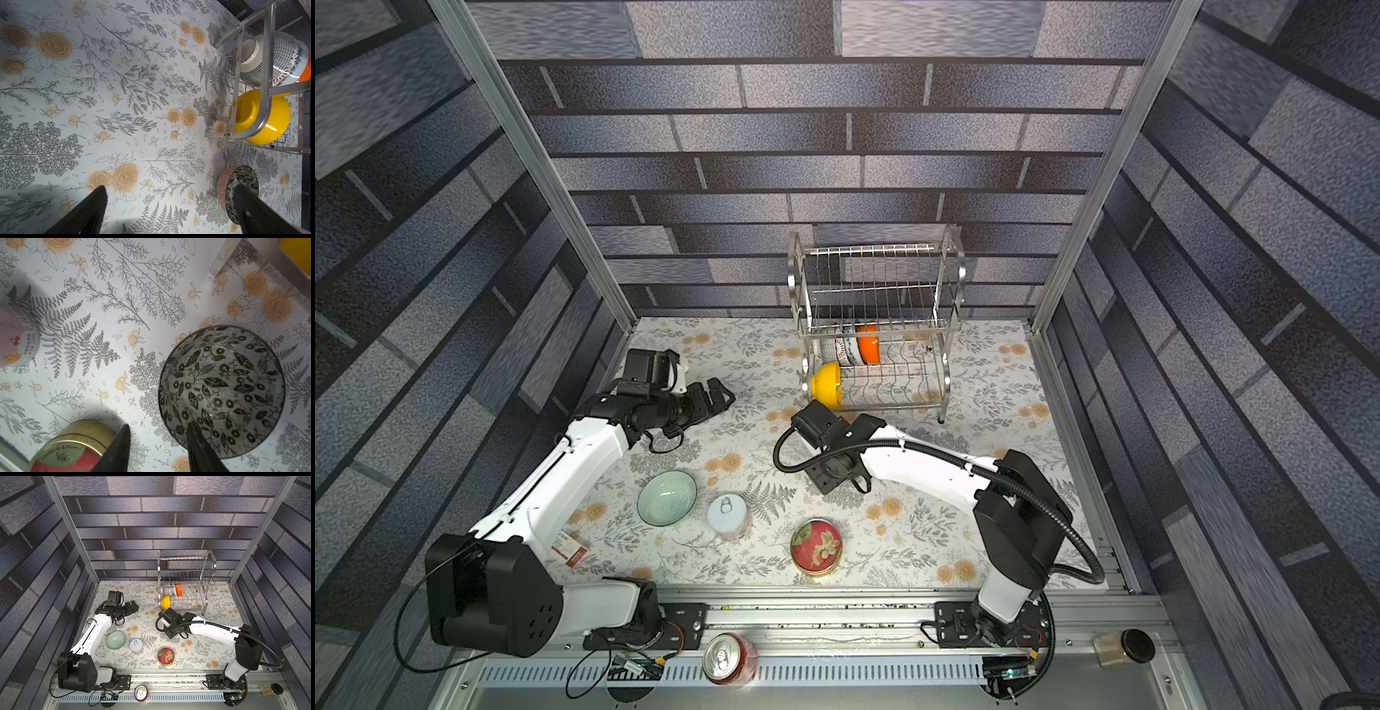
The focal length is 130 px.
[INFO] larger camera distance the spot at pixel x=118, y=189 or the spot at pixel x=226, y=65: the spot at pixel x=226, y=65
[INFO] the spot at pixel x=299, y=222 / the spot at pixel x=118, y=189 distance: 0.76 m
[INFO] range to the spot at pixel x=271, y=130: 0.21 m
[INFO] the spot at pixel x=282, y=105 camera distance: 0.21 m
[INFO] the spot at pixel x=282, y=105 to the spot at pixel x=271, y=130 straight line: 0.05 m
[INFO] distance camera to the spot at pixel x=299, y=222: 0.48 m
